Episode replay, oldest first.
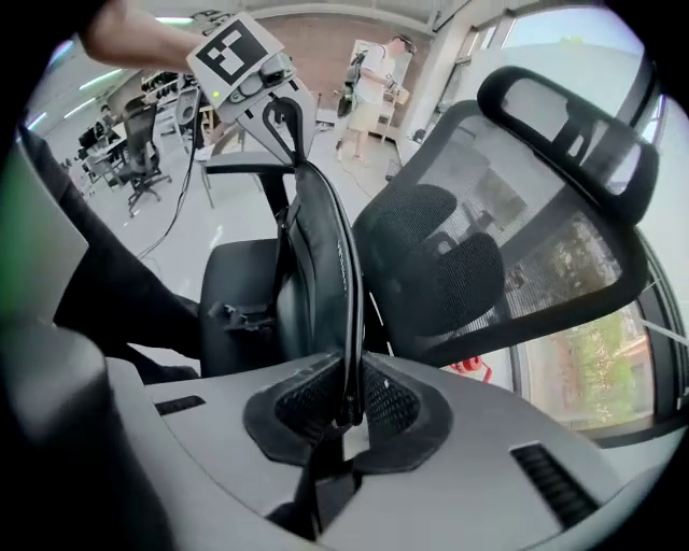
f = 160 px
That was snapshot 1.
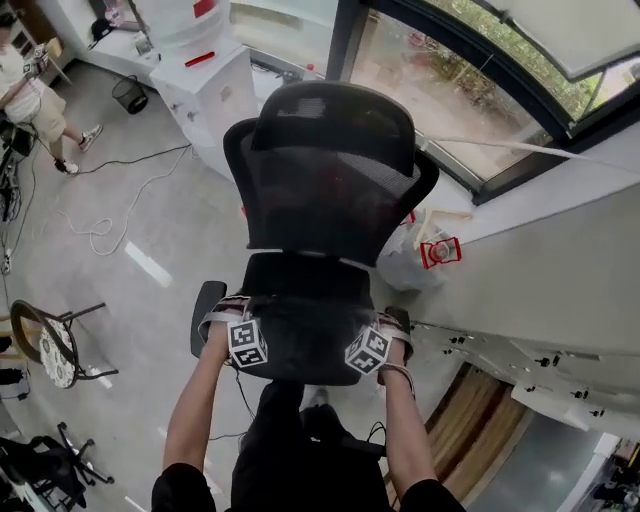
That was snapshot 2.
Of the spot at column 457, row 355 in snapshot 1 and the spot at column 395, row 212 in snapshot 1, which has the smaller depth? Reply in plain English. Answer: Between the spot at column 457, row 355 in snapshot 1 and the spot at column 395, row 212 in snapshot 1, the one closer to the camera is the spot at column 457, row 355 in snapshot 1.
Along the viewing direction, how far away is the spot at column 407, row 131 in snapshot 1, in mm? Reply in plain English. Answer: The z-distance from the camera to the spot at column 407, row 131 in snapshot 1 is 2161 mm.
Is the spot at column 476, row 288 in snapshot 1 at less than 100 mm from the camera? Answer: no
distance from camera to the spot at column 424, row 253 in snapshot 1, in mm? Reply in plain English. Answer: The camera's distance to the spot at column 424, row 253 in snapshot 1 comes out to 316 mm.
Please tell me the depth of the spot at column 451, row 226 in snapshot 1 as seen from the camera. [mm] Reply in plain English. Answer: In camera coordinates, the spot at column 451, row 226 in snapshot 1 has a depth of 276 mm.
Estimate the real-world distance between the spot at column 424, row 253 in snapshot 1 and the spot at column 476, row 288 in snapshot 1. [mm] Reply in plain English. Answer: A string stretched from the spot at column 424, row 253 in snapshot 1 to the spot at column 476, row 288 in snapshot 1 would measure 122 mm.
